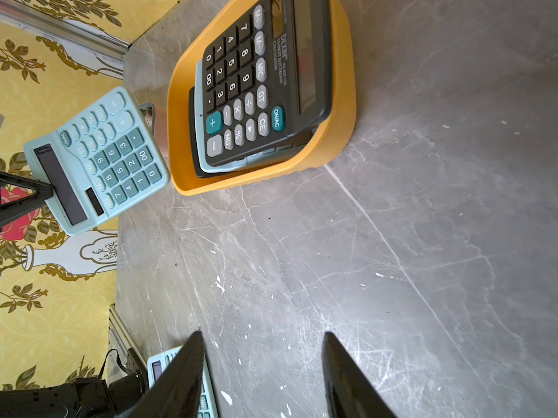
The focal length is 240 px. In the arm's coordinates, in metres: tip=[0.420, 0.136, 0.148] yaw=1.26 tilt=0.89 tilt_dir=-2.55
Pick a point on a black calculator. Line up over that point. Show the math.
Black calculator: pixel (268, 60)
Spot straight below the gripper: (379, 280)
Gap right in the image ≈ -0.060 m
Gap up in the image ≈ 0.171 m
Image right, in the arm's axes = (cos(yaw), sin(yaw)) = (cos(1.26), sin(1.26)) = (0.306, 0.952)
Image up, in the arm's axes = (-sin(yaw), cos(yaw)) = (-0.952, 0.306)
Move = gap right · image right + gap up · image up = -0.060 · (0.306, 0.952) + 0.171 · (-0.952, 0.306) = (-0.181, -0.005) m
New position = tip + move = (0.420, 0.136) + (-0.181, -0.005) = (0.239, 0.131) m
Distance to move = √((-0.181)² + (-0.005)²) = 0.181 m
Lined up to begin with (within 0.02 m)? 0.181 ≥ 0.02, so no
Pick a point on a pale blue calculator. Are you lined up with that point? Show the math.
Pale blue calculator: pixel (99, 159)
Spot straight below the gripper: (379, 280)
Gap right in the image ≈ -0.275 m
Gap up in the image ≈ 0.116 m
Image right, in the arm's axes = (cos(yaw), sin(yaw)) = (cos(1.26), sin(1.26)) = (0.306, 0.952)
Image up, in the arm's axes = (-sin(yaw), cos(yaw)) = (-0.952, 0.306)
Move = gap right · image right + gap up · image up = -0.275 · (0.306, 0.952) + 0.116 · (-0.952, 0.306) = (-0.195, -0.226) m
New position = tip + move = (0.420, 0.136) + (-0.195, -0.226) = (0.225, -0.090) m
Distance to move = √((-0.195)² + (-0.226)²) = 0.298 m
Lined up (within 0.02 m)? 0.298 ≥ 0.02, so no
